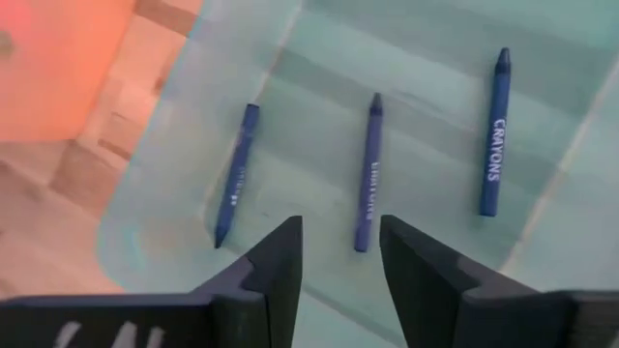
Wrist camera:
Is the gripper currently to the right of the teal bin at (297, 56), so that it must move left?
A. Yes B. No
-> A
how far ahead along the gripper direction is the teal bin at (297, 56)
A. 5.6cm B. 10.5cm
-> B
